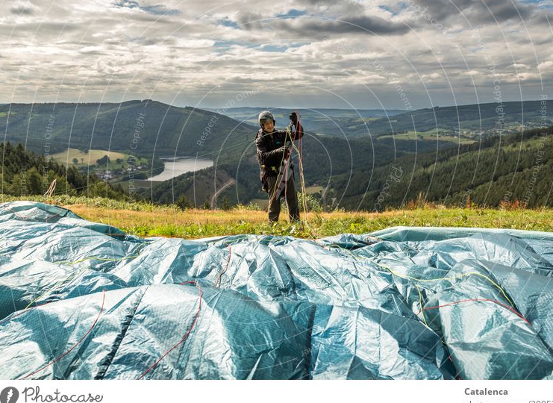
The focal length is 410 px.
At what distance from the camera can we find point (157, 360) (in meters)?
3.98

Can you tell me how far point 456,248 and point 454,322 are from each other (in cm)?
265

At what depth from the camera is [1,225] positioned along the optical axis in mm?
7766

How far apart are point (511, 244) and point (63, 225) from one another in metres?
7.90

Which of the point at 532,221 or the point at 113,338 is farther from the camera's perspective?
the point at 532,221

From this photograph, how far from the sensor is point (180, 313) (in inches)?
167

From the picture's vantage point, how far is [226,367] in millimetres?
3784

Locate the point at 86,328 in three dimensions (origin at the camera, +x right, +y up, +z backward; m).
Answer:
(-1.93, -1.29, -4.20)

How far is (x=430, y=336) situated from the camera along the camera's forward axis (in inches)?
163

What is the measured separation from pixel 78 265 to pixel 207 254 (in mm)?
1906

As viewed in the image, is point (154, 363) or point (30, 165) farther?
point (30, 165)

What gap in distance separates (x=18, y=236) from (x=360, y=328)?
6.36 m

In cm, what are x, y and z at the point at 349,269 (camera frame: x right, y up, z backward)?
(105, -97, -585)

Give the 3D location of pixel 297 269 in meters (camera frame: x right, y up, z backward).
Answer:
(0.30, -0.97, -5.91)

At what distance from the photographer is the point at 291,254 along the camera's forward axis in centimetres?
629

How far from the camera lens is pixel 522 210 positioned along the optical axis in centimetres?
1482

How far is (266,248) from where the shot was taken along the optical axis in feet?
20.8

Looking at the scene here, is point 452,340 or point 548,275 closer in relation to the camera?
point 452,340

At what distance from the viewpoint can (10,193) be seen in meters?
30.2

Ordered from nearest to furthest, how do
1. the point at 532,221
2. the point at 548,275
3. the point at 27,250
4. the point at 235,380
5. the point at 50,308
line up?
the point at 235,380 < the point at 50,308 < the point at 548,275 < the point at 27,250 < the point at 532,221

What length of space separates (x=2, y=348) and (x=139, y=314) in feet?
4.54

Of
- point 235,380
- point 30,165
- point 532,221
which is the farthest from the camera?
point 30,165

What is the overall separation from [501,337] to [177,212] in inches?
628
